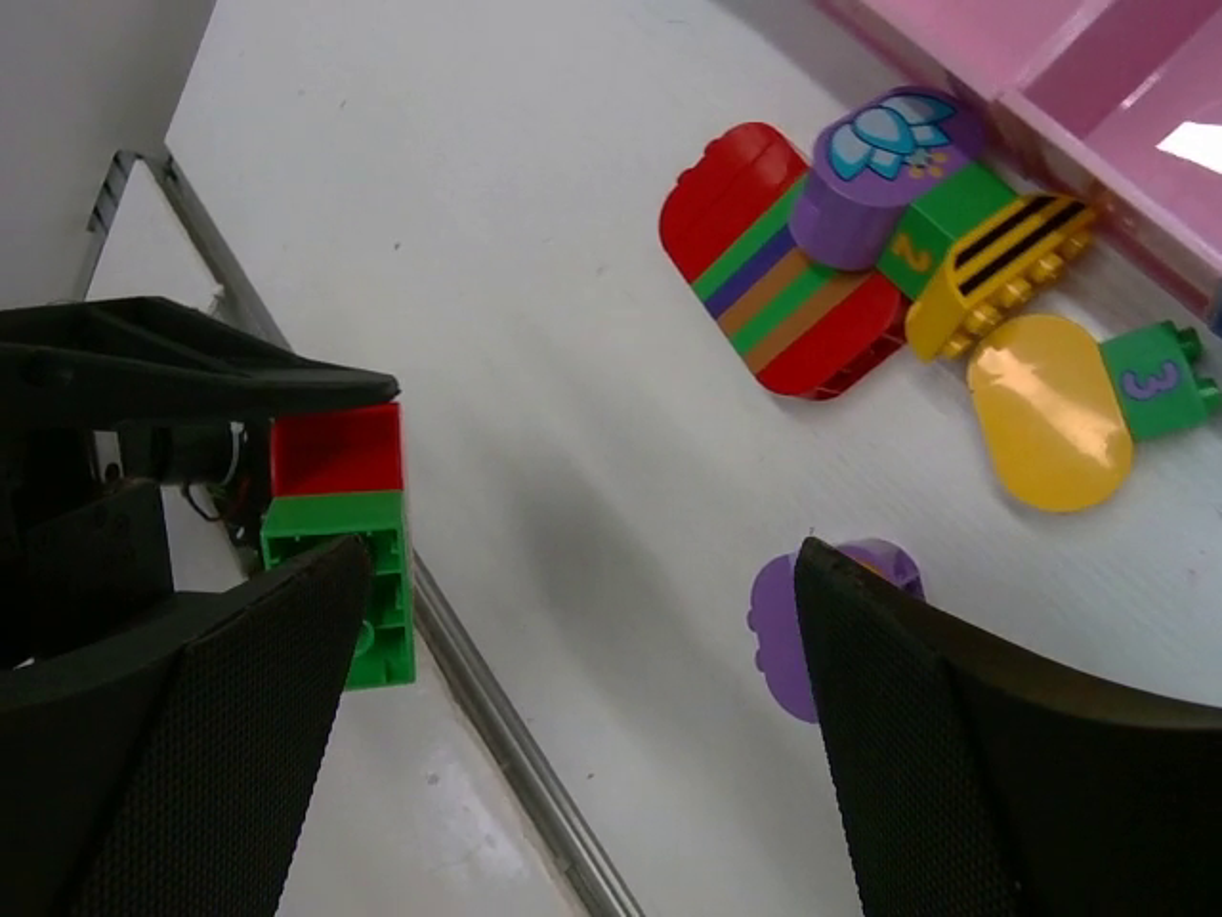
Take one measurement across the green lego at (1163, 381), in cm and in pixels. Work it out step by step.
Real size ≈ 3.1 cm
Endpoints: (1144, 328), (1181, 429)
Apparent size = √((1181 - 1144)² + (429 - 328)²) = 108 px
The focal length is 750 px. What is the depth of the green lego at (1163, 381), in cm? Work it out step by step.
Distance = focal length · real size / apparent size = 750 · 3.1 / 108 = 21.5 cm
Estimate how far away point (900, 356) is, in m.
0.289
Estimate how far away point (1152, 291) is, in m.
0.243
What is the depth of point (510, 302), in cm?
40.6
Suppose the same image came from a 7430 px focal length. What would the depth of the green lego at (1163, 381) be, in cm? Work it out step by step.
Distance = focal length · real size / apparent size = 7430 · 3.1 / 108 = 213.3 cm
